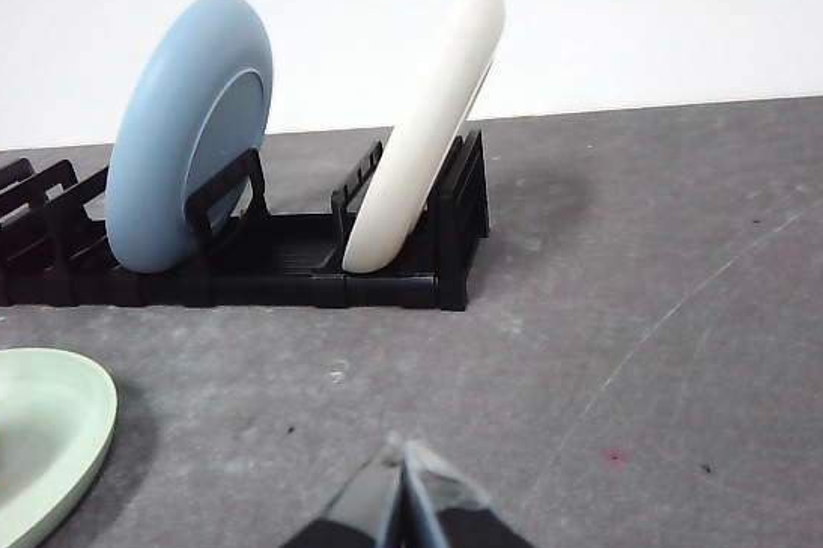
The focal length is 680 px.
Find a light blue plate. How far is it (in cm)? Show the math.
Position in the image: (197, 110)
Endpoints: (126, 267), (250, 6)
Size in the image = sqrt((250 - 126)**2 + (267 - 6)**2) = 289 px
Real size ~ 18.2 cm
Depth = focal length * real size / size in the image = 680 * 18.2 / 289 = 42.8 cm
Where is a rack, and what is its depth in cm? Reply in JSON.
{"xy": [39, 252], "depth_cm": 53.3}
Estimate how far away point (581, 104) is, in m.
0.723
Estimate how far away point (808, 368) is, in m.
0.331
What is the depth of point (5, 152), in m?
0.914
